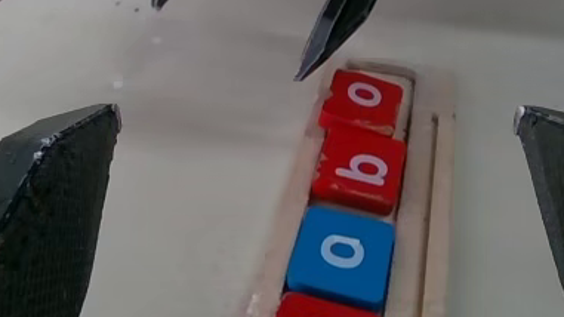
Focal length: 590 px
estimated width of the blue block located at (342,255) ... 31mm
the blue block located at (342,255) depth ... 189mm
